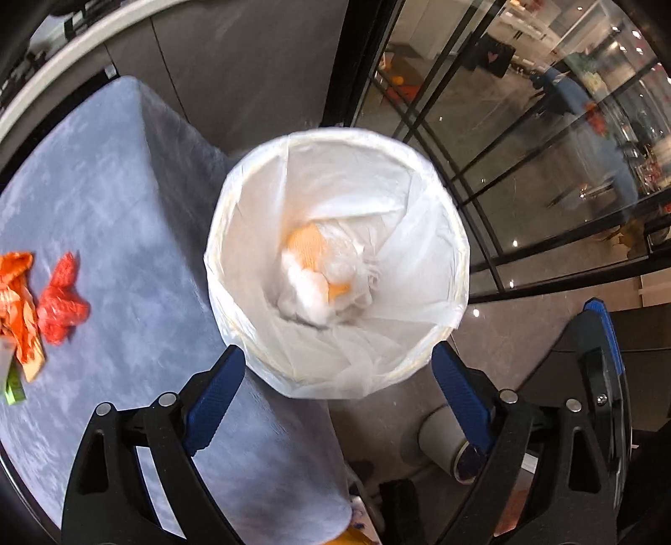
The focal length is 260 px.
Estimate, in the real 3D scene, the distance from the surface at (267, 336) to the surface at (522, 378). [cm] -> Best guess: 143.7 cm.
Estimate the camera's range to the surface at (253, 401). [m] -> Looks like 0.180 m.
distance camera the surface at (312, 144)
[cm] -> Maybe 22.3 cm.
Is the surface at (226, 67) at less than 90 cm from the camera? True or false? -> True.
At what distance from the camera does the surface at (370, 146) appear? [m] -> Roughly 0.232 m from the viewpoint.
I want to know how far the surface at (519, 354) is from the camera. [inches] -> I'd estimate 41.6 in.
